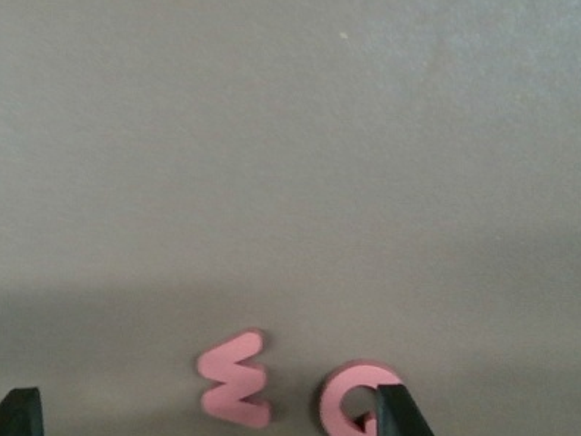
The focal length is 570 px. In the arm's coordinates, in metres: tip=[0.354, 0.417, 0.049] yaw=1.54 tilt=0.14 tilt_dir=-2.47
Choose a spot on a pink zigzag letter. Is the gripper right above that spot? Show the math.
Pink zigzag letter: pixel (239, 379)
Going straight down, the gripper lands at: (229, 345)
Gap right in the picture ≈ 0.003 m
Gap up in the picture ≈ -0.013 m
Picture right, in the arm's axes = (cos(yaw), sin(yaw)) = (cos(1.54), sin(1.54)) = (0.031, 1.000)
Picture up, in the arm's axes = (-sin(yaw), cos(yaw)) = (-1.000, 0.031)
Move = gap right × picture right + gap up × picture up = 0.003 × (0.031, 1.000) + (-0.013) × (-1.000, 0.031) = (0.013, 0.003) m
New position = tip + move = (0.354, 0.417) + (0.013, 0.003) = (0.367, 0.420) m
Distance to move = √(0.013² + 0.003²) = 0.013 m
Lined up (within 0.02 m)? 0.013 < 0.02, so yes
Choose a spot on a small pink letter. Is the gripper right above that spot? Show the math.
Small pink letter: pixel (354, 435)
Going straight down, the gripper lands at: (229, 345)
Gap right in the picture ≈ 0.046 m
Gap up in the picture ≈ -0.034 m
Picture right, in the arm's axes = (cos(yaw), sin(yaw)) = (cos(1.54), sin(1.54)) = (0.031, 1.000)
Picture up, in the arm's axes = (-sin(yaw), cos(yaw)) = (-1.000, 0.031)
Move = gap right × picture right + gap up × picture up = 0.046 × (0.031, 1.000) + (-0.034) × (-1.000, 0.031) = (0.035, 0.045) m
New position = tip + move = (0.354, 0.417) + (0.035, 0.045) = (0.389, 0.462) m
Distance to move = √(0.035² + 0.045²) = 0.057 m
Lined up (within 0.02 m)? 0.057 ≥ 0.02, so no
